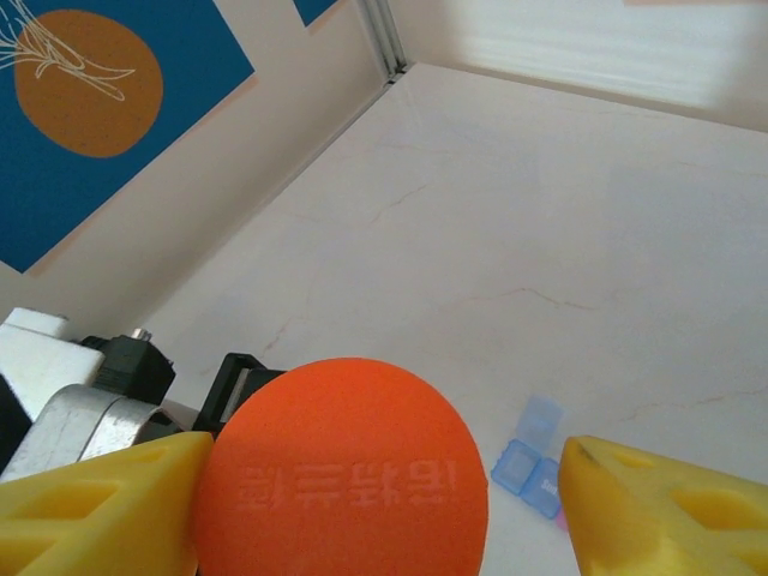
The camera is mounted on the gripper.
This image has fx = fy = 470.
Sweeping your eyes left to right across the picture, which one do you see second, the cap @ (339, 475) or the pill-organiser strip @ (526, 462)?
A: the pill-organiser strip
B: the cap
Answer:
A
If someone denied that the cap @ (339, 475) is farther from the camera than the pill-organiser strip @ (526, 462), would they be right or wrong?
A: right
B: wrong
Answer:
A
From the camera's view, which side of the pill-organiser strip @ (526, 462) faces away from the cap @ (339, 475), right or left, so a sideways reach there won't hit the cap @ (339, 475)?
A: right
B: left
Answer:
A
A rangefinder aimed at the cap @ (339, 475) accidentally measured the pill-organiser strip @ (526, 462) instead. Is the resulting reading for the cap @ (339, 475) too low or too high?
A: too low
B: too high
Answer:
B
